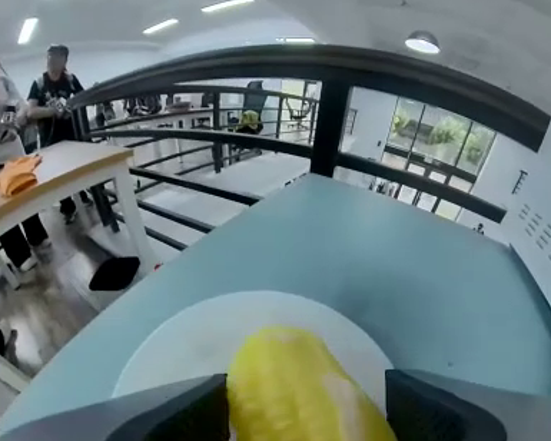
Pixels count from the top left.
round white plate pixel:
[179, 341]
point [331, 119] observed depth:
45.4 cm
point [245, 282]–point [163, 108] distance:
261.2 cm
